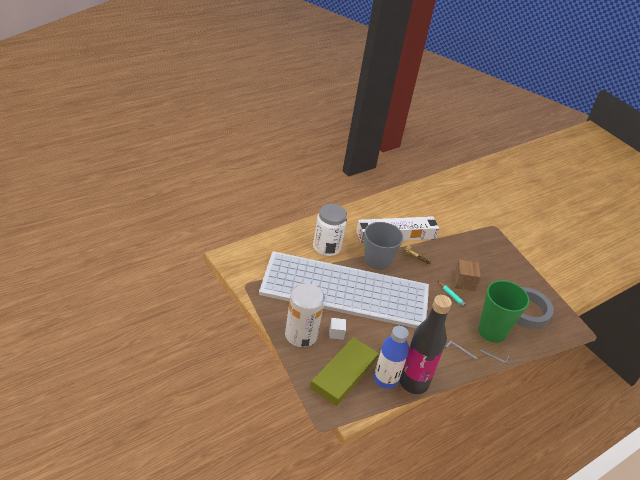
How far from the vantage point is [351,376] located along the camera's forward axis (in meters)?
1.324

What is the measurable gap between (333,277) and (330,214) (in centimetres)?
13.9

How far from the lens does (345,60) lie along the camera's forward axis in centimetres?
392.6

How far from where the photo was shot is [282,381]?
224.3 centimetres

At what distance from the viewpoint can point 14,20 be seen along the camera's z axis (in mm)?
3624

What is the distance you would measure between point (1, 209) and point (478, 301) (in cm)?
194.8

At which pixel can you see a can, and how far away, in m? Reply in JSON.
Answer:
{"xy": [304, 315], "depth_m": 1.323}

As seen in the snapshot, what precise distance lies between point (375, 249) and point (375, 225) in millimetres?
74

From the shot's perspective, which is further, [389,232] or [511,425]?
[511,425]

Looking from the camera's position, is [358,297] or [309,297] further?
[358,297]

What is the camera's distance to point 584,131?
2.169 metres

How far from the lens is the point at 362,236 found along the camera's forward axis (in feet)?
5.353

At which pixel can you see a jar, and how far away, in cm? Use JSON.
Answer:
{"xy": [330, 229], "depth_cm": 153.8}

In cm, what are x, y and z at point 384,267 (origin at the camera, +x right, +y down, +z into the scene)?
(14.6, 6.2, 158.3)

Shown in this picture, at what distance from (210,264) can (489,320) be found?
61.2 centimetres

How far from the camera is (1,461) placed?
192.5 centimetres

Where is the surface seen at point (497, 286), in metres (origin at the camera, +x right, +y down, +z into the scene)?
(0.369, 0.097, 1.448)

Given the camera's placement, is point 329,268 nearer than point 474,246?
Yes

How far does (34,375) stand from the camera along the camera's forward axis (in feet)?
7.029
